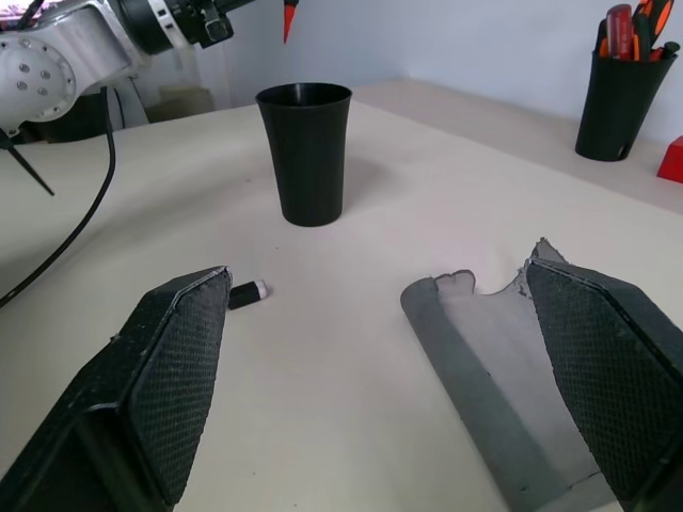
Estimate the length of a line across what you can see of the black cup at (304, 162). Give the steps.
True size ≈ 12.7 cm
Opposite edges: (304, 83), (304, 225)
Size in the image = 225 − 83 = 142 px
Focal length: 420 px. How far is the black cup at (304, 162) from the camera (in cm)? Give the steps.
Distance from the camera = focal length × true size / size in the image = 420 × 12.7 / 142 = 37.6 cm
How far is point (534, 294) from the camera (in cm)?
9.9
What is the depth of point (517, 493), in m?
0.188
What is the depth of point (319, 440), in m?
0.217
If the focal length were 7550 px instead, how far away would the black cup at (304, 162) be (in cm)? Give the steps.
Distance from the camera = focal length × true size / size in the image = 7550 × 12.7 / 142 = 675.2 cm
